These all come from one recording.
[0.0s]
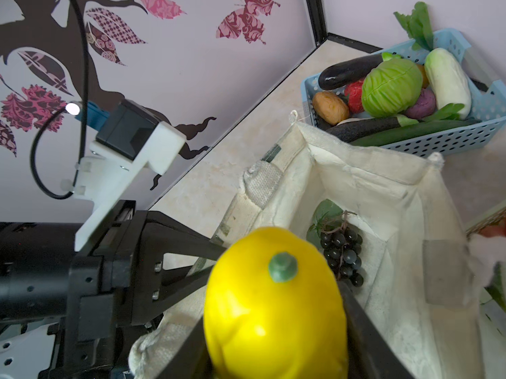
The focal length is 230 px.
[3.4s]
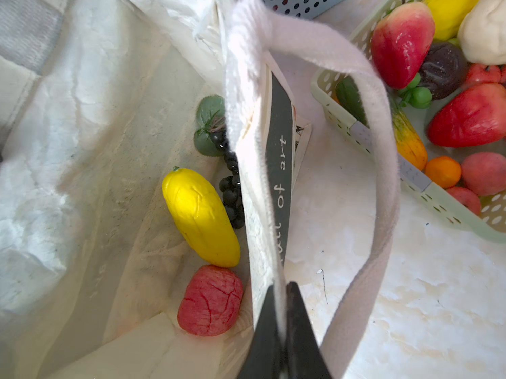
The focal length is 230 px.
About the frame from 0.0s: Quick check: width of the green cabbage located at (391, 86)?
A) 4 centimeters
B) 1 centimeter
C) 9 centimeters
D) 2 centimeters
C

